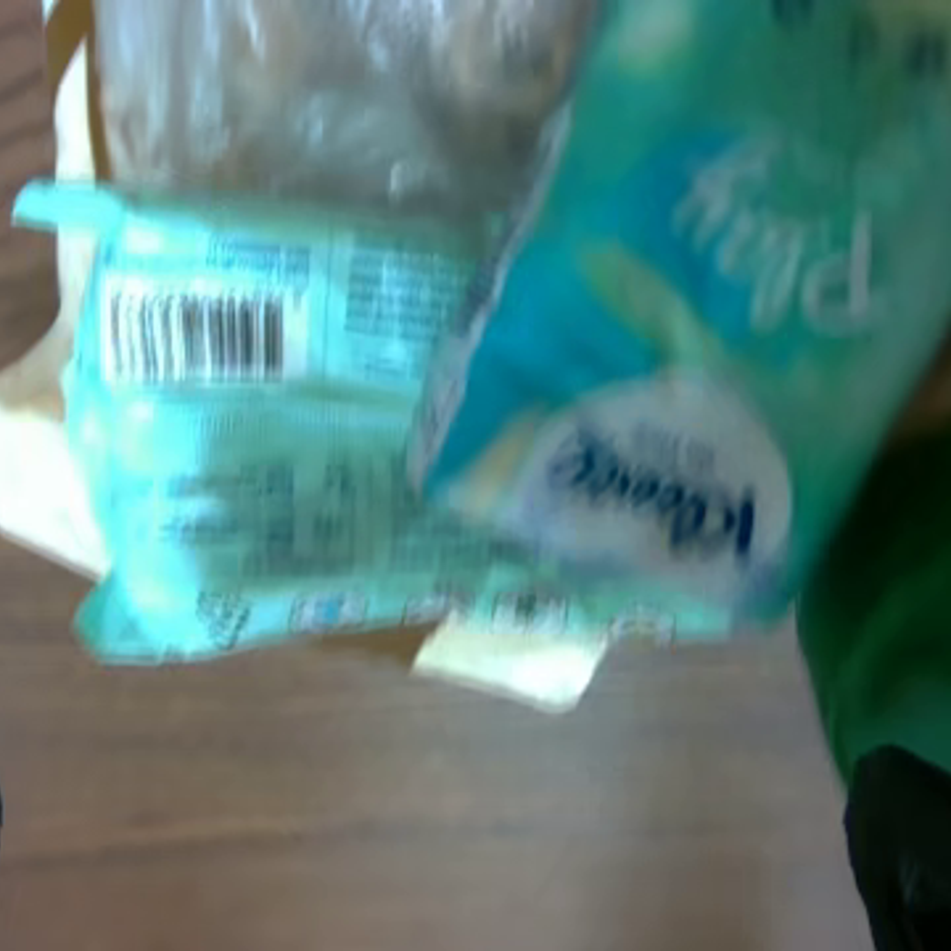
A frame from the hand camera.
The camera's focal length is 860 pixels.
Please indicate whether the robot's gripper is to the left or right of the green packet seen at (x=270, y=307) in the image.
right
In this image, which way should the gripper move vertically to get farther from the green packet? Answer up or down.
down
